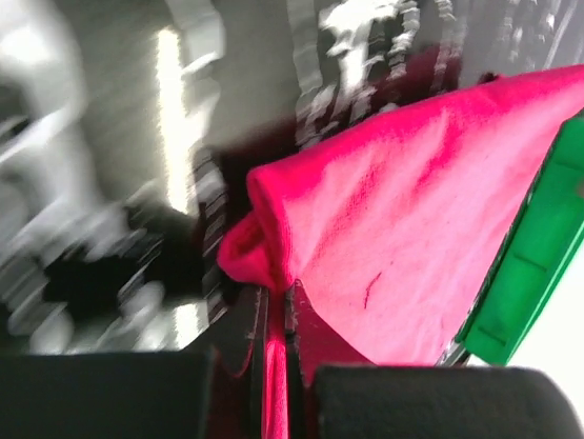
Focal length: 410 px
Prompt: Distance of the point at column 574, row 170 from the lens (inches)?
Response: 19

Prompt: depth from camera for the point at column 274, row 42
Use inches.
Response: 4

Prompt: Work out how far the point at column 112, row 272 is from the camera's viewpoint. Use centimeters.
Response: 10

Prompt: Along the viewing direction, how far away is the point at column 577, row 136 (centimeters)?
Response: 46

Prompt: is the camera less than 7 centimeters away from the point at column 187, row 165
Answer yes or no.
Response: no

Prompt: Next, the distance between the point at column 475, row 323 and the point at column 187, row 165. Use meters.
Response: 0.58

